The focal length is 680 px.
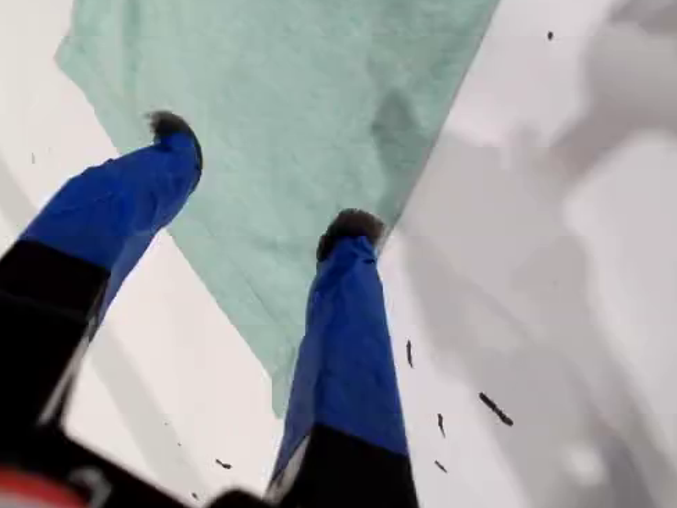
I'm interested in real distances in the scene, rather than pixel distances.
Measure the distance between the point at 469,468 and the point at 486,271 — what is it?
79 millimetres

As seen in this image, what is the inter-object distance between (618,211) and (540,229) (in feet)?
0.08

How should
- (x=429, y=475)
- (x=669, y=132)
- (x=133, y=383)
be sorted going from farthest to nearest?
(x=133, y=383) → (x=429, y=475) → (x=669, y=132)

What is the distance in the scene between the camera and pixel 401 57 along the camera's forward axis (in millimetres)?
249

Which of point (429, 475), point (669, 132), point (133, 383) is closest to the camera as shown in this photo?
point (669, 132)

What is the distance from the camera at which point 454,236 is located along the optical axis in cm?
25.2

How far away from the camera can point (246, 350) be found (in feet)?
1.11

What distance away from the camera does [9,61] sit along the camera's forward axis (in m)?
0.45

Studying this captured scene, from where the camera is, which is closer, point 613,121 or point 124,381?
point 613,121

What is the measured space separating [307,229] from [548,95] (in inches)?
4.78

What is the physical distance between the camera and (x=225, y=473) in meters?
0.36

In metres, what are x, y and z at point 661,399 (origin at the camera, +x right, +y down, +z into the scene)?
(0.100, 0.045, 0.213)

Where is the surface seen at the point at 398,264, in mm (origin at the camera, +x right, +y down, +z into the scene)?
(24, 4, 274)

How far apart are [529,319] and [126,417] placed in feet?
0.90

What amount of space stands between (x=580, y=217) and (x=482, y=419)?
85 millimetres

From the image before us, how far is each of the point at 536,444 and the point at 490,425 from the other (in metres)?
0.02

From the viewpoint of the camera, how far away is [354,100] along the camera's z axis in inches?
10.55

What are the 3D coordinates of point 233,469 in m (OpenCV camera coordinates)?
(-0.056, 0.116, 0.360)

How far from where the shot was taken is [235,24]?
30.3 cm

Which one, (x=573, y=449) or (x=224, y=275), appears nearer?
(x=573, y=449)

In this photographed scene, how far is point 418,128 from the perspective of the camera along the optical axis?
9.91 inches

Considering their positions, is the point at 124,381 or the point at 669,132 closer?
the point at 669,132

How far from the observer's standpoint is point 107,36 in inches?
14.63
